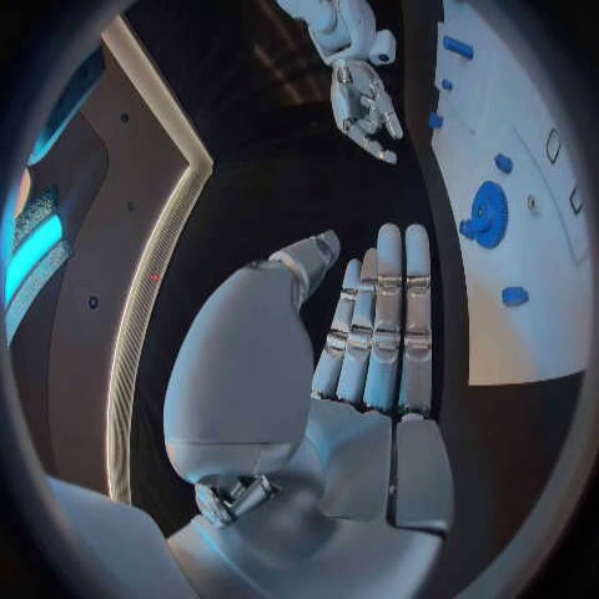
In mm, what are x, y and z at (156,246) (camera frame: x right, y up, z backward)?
(-1031, 306, -924)

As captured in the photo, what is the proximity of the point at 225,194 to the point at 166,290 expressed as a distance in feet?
2.243

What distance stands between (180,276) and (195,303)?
0.872 ft

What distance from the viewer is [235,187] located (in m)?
1.067

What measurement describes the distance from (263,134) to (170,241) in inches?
40.40

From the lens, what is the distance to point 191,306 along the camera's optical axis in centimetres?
83.3

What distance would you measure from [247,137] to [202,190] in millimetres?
541

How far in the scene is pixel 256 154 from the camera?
3.751ft

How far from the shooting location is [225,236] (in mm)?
924

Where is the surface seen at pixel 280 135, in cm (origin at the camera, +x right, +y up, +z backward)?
(-17.8, 107.9, -113.7)

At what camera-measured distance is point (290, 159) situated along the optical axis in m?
0.986

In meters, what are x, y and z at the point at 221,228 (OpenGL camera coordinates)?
(-0.500, 0.355, -0.956)

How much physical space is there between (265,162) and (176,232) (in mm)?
786

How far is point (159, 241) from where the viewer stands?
0.940 m

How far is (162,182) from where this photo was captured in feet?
3.095

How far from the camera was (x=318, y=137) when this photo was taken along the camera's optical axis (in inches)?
38.58

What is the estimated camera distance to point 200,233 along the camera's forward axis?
1009mm

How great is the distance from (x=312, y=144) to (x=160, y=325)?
1.391 m
